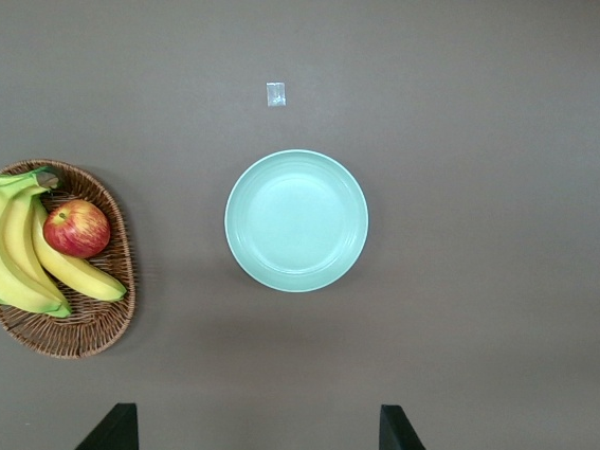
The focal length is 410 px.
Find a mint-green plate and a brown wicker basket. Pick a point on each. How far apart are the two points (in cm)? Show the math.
Mint-green plate: at (295, 221), depth ~ 58.5 cm
Brown wicker basket: at (97, 323), depth ~ 60.3 cm
Gap across the image ~ 32.7 cm
Depth gap = 60.3 - 58.5 = 1.8 cm
Total distance = sqrt(gap across the image**2 + depth gap**2) = sqrt(32.7**2 + 1.8**2) = 32.7 cm
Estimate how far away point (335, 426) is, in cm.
66.1
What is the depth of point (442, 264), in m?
0.610
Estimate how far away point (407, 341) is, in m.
0.633
